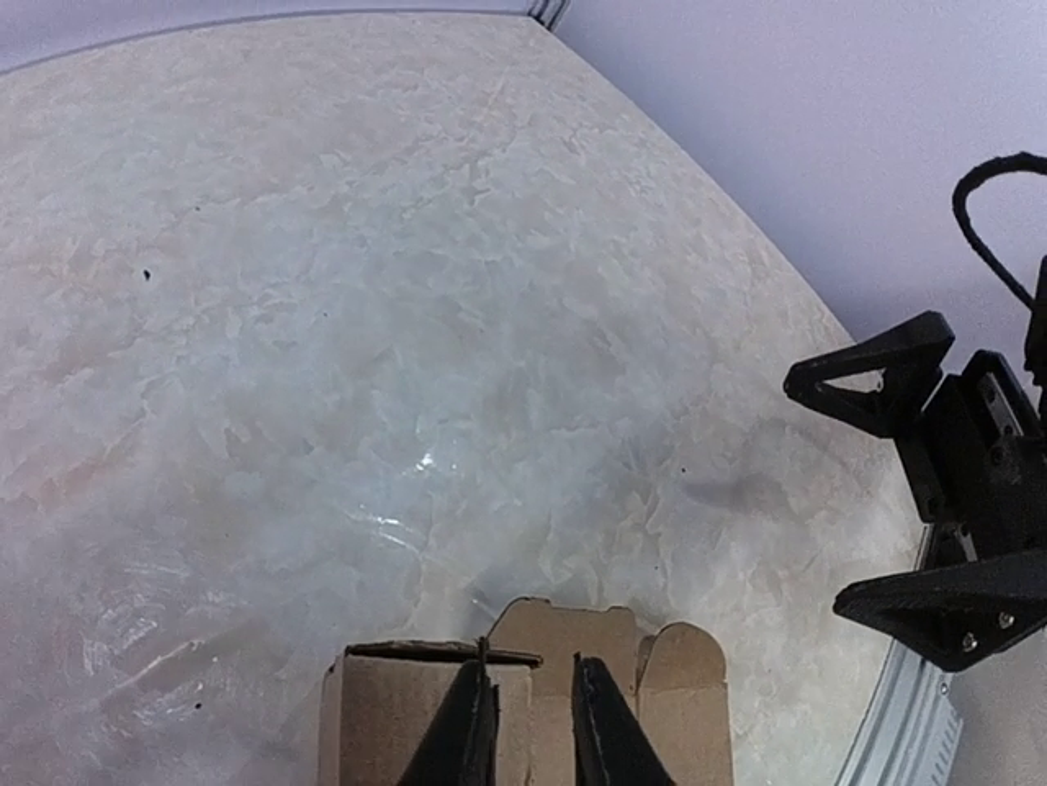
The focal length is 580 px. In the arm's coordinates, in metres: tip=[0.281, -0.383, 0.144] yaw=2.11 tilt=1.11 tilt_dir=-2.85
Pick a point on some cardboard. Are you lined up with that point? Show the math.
Cardboard: pixel (383, 688)
Going straight down, the gripper lands at: (377, 708)
Error right in the image ≈ -0.017 m
Error up in the image ≈ 0.000 m
Image right, in the arm's axes = (cos(yaw), sin(yaw)) = (cos(2.11), sin(2.11)) = (-0.513, 0.858)
Image up, in the arm's axes = (-sin(yaw), cos(yaw)) = (-0.858, -0.513)
Move = error right · image right + error up · image up = -0.017 · (-0.513, 0.858) + 0.000 · (-0.858, -0.513) = (0.009, -0.015) m
Target = tip + move = (0.281, -0.383) + (0.009, -0.015) = (0.290, -0.398) m
Distance to move = √(0.009² + (-0.015)²) = 0.017 m
Lined up (within 0.02 m)? 0.017 < 0.02, so yes
